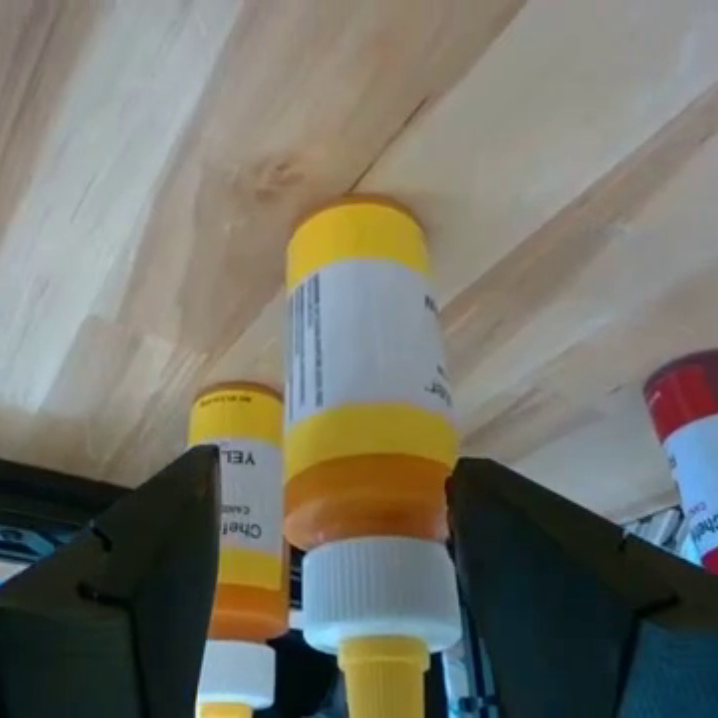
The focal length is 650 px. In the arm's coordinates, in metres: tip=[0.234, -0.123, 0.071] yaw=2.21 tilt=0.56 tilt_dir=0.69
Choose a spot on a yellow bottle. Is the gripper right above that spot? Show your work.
Yellow bottle: pixel (371, 441)
Where the gripper would land: (334, 392)
Offset right in the image: about 0.006 m
Offset up in the image: about -0.002 m
Image right, in the arm's axes = (cos(yaw), sin(yaw)) = (cos(2.21), sin(2.21)) = (-0.597, 0.803)
Image up, in the arm's axes = (-sin(yaw), cos(yaw)) = (-0.803, -0.597)
Move = offset right * image right + offset up * image up = 0.006 * (-0.597, 0.803) + (-0.002) * (-0.803, -0.597) = (-0.002, 0.006) m
Goal = tip + move = (0.234, -0.123) + (-0.002, 0.006) = (0.232, -0.117) m
Length of the move = sqrt((-0.002)^2 + 0.006^2) = 0.006 m
Lined up (within 0.02 m)? 0.006 < 0.02, so yes
